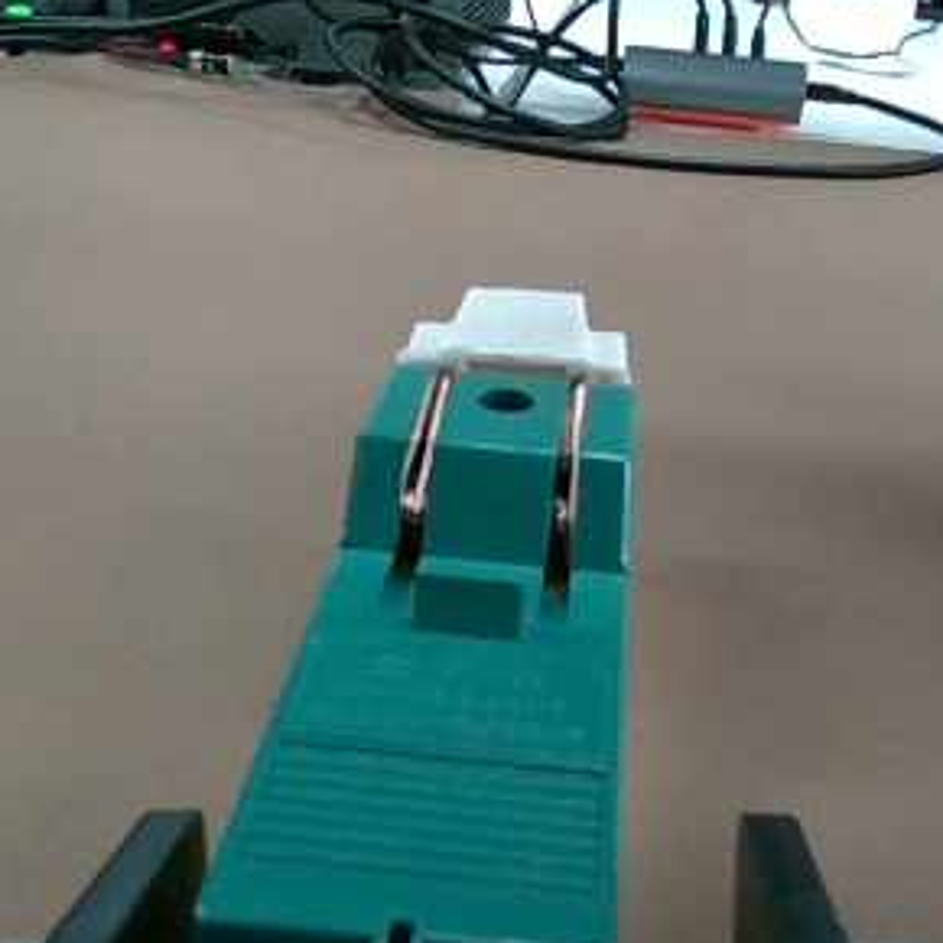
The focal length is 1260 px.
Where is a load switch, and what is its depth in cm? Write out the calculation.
Position in the image: (450, 726)
Edges: (279, 703), (623, 718)
Apparent size = √((623 - 279)² + (718 - 703)²) = 344 px
Actual size ≈ 4.2 cm
Depth = focal length × actual size / apparent size = 1260 × 4.2 / 344 = 15.4 cm
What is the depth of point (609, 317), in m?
0.371
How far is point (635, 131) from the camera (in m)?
0.593
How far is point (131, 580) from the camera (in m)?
0.230
